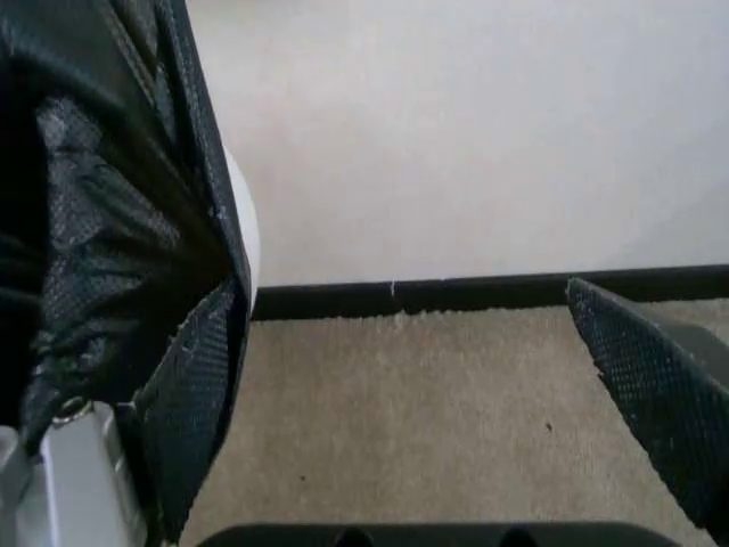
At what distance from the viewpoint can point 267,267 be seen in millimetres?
543

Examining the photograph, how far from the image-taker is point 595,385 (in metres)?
0.502

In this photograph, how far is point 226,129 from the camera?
0.422 meters

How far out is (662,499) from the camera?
42.6cm

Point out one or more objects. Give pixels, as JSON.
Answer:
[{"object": "garbage bag", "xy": [91, 228]}, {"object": "trash bin", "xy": [250, 234]}]

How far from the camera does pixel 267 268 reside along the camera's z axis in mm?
543

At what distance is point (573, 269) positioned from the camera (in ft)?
1.760

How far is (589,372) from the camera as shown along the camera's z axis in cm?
51.4
